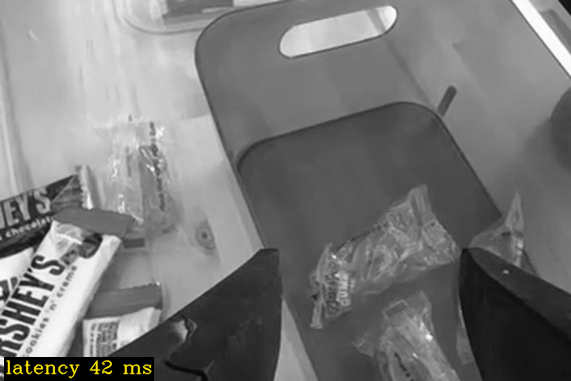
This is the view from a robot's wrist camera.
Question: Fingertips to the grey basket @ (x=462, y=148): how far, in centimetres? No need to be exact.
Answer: 18 cm, roughly.

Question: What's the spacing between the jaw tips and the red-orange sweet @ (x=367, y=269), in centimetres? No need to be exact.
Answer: 11 cm from the fingertips.

